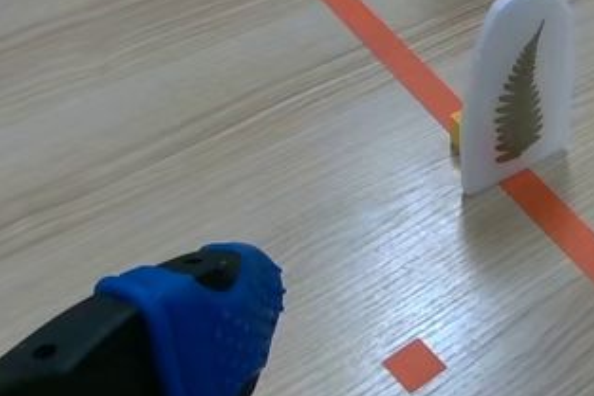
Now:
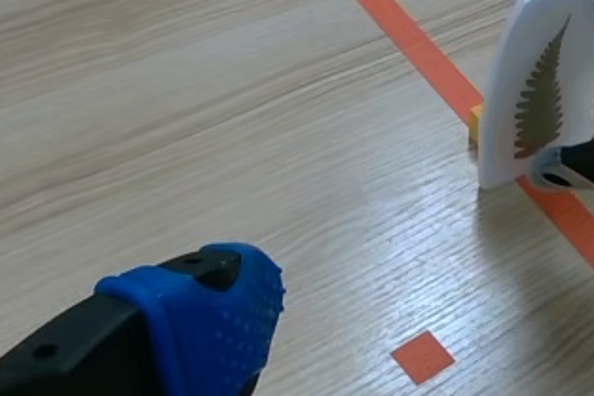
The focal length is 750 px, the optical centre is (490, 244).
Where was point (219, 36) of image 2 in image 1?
[197, 54]
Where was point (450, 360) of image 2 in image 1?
[442, 367]
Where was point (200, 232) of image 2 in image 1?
[186, 250]
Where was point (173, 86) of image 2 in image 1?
[153, 106]
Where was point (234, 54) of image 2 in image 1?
[213, 70]
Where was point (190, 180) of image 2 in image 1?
[175, 200]
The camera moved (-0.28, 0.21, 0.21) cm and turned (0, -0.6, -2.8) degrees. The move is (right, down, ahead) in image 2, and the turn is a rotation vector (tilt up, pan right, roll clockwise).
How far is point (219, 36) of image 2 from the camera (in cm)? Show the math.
In image 1: (197, 54)
Lens distortion: small
Corrected for the turn = (197, 54) rotated by (0, 0.6, 2.8) degrees = (216, 41)
Parallax in y = 41 - 36 = 5 px, too small to triangulate
Depth by eye: about 41.5 cm
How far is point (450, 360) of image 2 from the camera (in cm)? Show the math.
In image 1: (442, 367)
Lens distortion: small
Corrected for the turn = (442, 367) rotated by (0, 0.6, 2.8) degrees = (444, 365)
Parallax in x = 444 - 450 = -6 px, too small to triangulate
Depth by eye: about 31.4 cm
